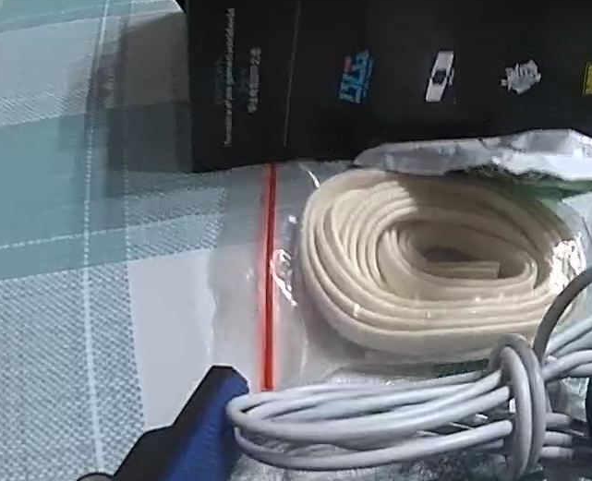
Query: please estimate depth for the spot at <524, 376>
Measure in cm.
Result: 10.0 cm
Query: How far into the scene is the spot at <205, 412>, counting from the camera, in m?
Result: 0.102 m
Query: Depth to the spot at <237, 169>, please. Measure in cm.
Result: 18.8 cm
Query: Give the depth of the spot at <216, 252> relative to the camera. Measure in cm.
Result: 16.6 cm
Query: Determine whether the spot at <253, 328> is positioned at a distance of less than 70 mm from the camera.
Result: no
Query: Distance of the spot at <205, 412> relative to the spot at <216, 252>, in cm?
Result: 7.0 cm
